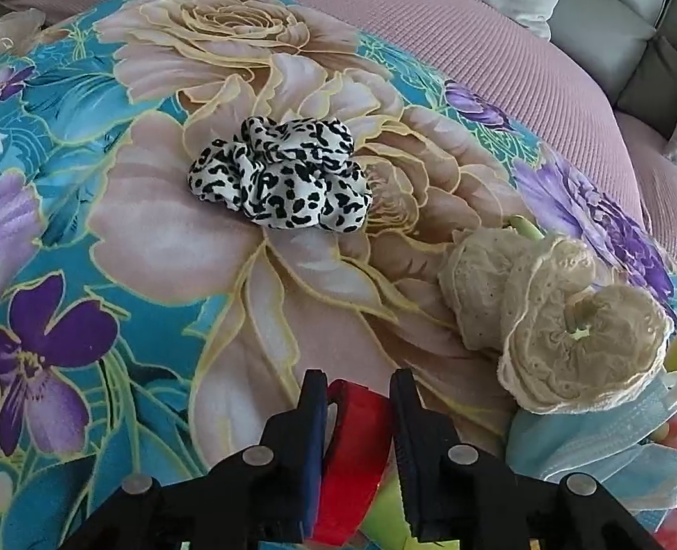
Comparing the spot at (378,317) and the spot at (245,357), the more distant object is the spot at (378,317).
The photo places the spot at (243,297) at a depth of 16.0 centimeters.
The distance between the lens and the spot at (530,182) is 26.9 centimeters.
